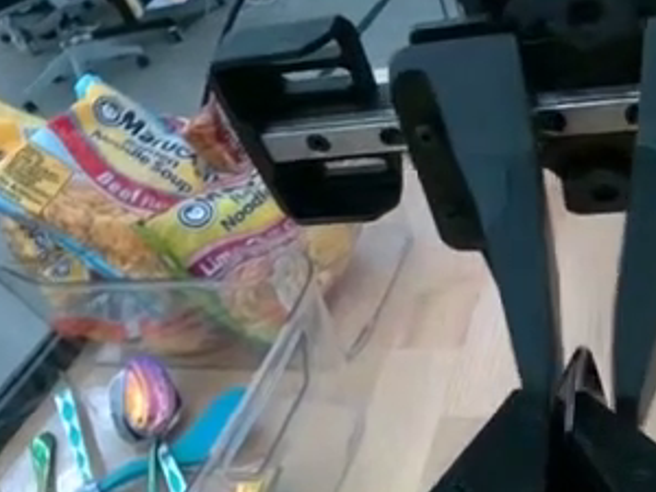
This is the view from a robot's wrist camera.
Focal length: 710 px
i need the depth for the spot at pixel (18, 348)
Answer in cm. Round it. 53 cm
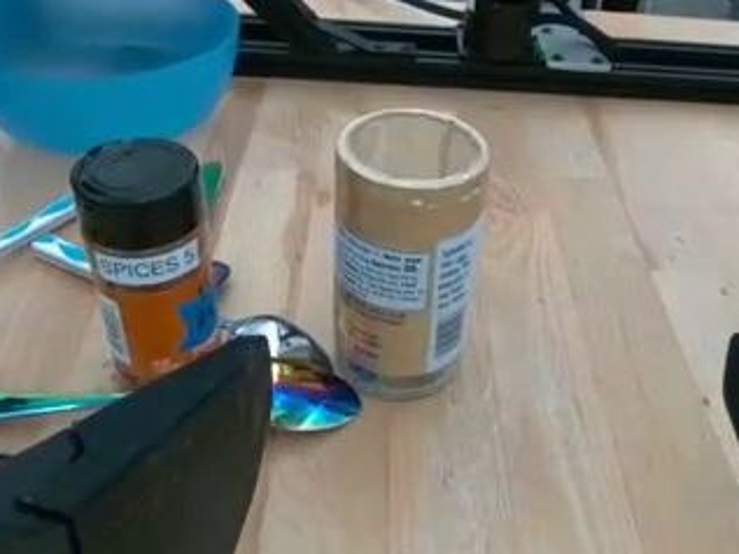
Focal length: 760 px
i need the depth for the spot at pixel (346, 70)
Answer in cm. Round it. 55 cm
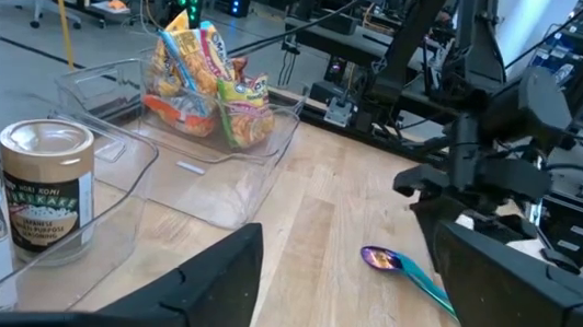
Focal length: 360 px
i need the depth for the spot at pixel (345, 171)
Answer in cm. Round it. 63 cm
